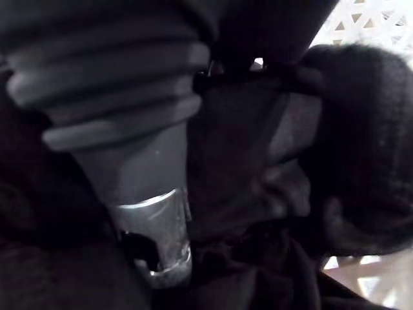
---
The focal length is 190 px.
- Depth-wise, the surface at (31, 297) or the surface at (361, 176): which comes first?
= surface at (31, 297)
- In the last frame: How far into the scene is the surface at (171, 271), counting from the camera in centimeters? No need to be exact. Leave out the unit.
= 8
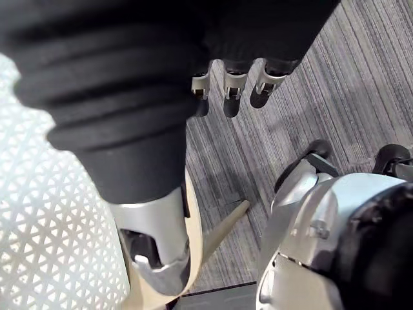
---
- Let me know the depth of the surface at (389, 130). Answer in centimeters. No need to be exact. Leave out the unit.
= 48
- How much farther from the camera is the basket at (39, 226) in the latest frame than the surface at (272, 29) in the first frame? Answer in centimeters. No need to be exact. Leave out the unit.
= 11
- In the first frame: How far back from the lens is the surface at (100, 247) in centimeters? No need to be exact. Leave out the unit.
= 8
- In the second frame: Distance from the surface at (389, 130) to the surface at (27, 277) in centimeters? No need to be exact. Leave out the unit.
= 71
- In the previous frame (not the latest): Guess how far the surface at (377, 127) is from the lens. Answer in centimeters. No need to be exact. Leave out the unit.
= 8
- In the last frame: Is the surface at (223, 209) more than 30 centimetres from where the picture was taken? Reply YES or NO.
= YES
